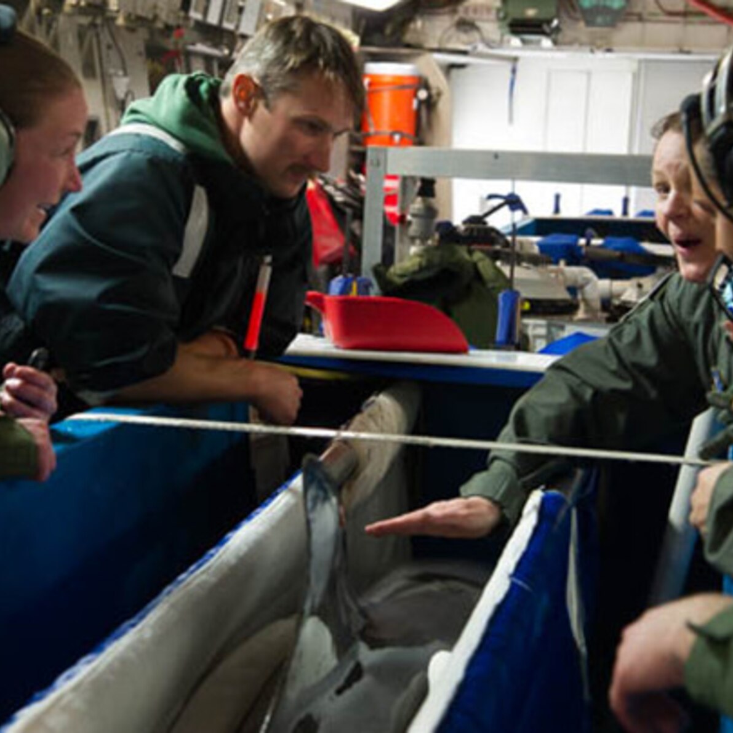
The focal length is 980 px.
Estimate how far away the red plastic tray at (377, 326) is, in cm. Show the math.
Edge pixels: (307, 294), (468, 351)
True size across the line of sight ~ 38.0 cm
Size in pixels = sqrt((468 - 307)**2 + (351 - 294)**2) = 171 px
Depth = focal length * true size / size in pixels = 980 * 38.0 / 171 = 217.8 cm
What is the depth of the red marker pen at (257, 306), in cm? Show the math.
Edge pixels: (266, 255), (248, 358)
True size across the line of sight ~ 20.5 cm
Size in pixels = sqrt((266 - 248)**2 + (358 - 255)**2) = 105 px
Depth = focal length * true size / size in pixels = 980 * 20.5 / 105 = 191.3 cm
